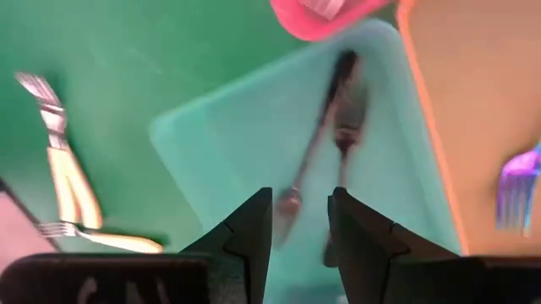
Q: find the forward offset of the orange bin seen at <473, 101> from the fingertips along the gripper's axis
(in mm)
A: Roughly 116 millimetres.
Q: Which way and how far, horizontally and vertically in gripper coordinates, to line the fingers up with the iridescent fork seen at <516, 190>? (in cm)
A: It's 19.1 centimetres right and 5.3 centimetres down.
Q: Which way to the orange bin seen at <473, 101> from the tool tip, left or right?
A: For the orange bin seen at <473, 101>, it's right.
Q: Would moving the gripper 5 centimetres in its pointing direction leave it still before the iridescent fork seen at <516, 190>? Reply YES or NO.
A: YES
